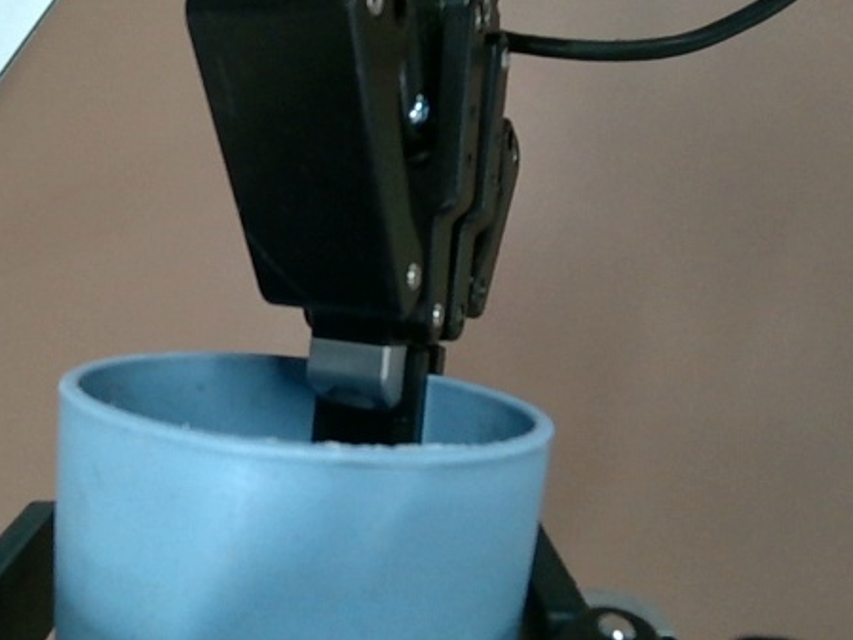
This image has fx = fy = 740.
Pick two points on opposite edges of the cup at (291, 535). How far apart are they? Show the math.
Physical size ~ 7.7 cm
Edge pixels: (57, 535), (534, 535)
Size in pixels = 534 - 57 = 477 px
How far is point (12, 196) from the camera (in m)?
0.653
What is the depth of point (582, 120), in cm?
64.9
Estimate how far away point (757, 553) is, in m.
0.542
